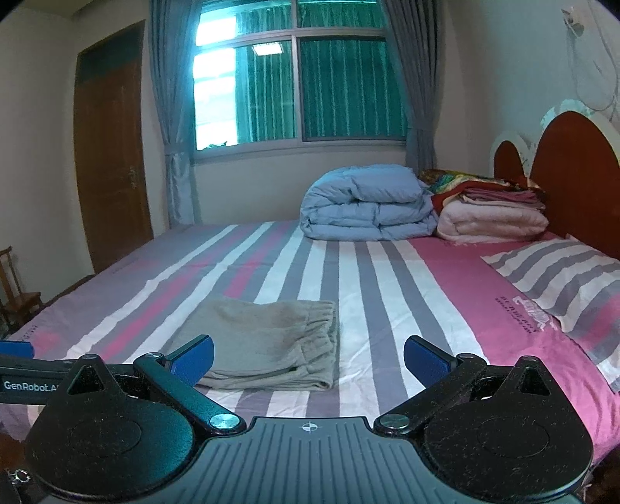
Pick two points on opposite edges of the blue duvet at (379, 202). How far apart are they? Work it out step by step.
Actual size ≈ 52.1 cm
Edge pixels: (301, 205), (431, 201)
Size in pixels = √((431 − 301)² + (205 − 201)²) = 130 px
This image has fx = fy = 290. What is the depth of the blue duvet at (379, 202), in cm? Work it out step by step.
Depth = focal length × actual size ÷ size in pixels = 290 × 52.1 ÷ 130 = 116.2 cm
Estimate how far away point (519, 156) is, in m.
1.09
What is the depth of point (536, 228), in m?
0.93
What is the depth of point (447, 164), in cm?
182.0
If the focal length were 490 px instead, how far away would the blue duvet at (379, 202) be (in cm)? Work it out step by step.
Depth = focal length × actual size ÷ size in pixels = 490 × 52.1 ÷ 130 = 196.4 cm
